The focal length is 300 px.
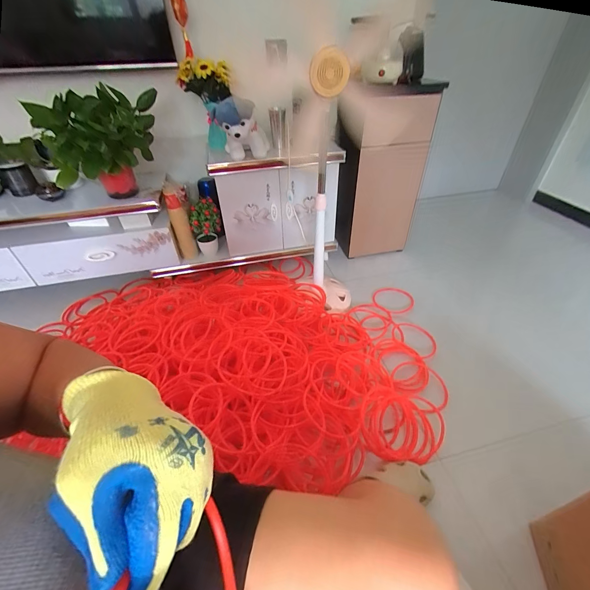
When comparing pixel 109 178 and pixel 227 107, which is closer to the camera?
pixel 227 107

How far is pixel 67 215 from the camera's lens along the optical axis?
1.144 metres

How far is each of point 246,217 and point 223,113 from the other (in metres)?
0.394

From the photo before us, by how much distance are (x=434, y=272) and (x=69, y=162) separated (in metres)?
1.864

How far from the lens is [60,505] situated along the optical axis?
16.4 cm

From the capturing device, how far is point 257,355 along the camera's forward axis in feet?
2.685

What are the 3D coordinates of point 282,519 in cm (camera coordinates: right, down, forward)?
(-1.3, 23.7, 31.2)

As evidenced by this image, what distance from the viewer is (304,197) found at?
1.235 meters

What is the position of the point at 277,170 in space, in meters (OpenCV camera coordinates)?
(-0.064, -0.465, 1.105)

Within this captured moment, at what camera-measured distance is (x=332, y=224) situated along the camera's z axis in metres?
1.345

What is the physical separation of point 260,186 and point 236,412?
0.828 metres

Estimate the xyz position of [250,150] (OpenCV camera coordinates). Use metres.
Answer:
(-0.164, -0.531, 1.087)

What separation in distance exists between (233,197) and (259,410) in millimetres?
834

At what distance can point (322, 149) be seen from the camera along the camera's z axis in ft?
3.550

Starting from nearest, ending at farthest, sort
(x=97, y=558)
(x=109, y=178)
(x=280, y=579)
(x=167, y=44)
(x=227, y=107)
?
(x=97, y=558) < (x=280, y=579) < (x=227, y=107) < (x=109, y=178) < (x=167, y=44)

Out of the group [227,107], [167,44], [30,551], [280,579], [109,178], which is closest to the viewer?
[30,551]

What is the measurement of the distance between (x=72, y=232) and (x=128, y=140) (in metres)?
0.527

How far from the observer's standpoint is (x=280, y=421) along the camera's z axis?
0.757 metres

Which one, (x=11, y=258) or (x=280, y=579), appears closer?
(x=280, y=579)

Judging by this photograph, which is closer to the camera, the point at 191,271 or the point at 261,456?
the point at 261,456

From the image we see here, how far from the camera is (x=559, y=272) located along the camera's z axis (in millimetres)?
1592

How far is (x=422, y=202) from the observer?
205.7cm

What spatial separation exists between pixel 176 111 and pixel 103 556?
1373 millimetres
